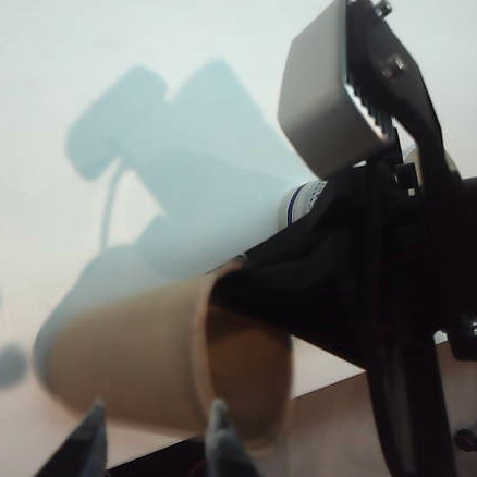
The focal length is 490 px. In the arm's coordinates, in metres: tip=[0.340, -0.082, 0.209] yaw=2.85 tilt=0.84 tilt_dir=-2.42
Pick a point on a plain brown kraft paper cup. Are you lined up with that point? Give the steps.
Plain brown kraft paper cup: pixel (236, 357)
Where the gripper would land, going straight down: (3, 355)
Offset right in the picture ≈ 0.081 m
Offset up in the picture ≈ 0.005 m
Picture right, in the arm's axes = (cos(yaw), sin(yaw)) = (cos(2.85), sin(2.85)) = (-0.958, 0.287)
Picture up, in the arm's axes = (-sin(yaw), cos(yaw)) = (-0.287, -0.958)
Move = offset right × picture right + offset up × picture up = 0.081 × (-0.958, 0.287) + 0.005 × (-0.287, -0.958) = (-0.079, 0.018) m
Goal = tip + move = (0.340, -0.082) + (-0.079, 0.018) = (0.261, -0.064) m
Distance to move = √((-0.079)² + 0.018²) = 0.081 m
Lined up (within 0.02 m)? 0.081 ≥ 0.02, so no
